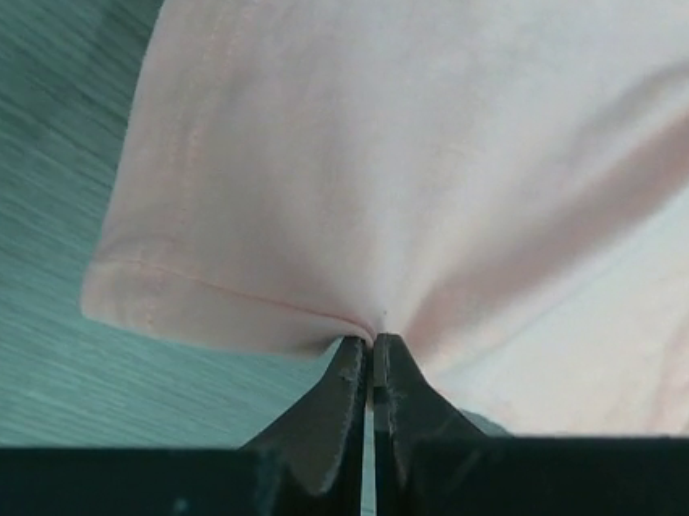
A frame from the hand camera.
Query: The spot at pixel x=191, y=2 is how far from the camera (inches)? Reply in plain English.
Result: Approximately 8.2 in.
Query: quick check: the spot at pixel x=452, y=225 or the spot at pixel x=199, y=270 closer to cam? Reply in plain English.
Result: That would be the spot at pixel x=199, y=270.
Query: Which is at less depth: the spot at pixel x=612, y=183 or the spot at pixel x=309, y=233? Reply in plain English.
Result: The spot at pixel x=309, y=233.
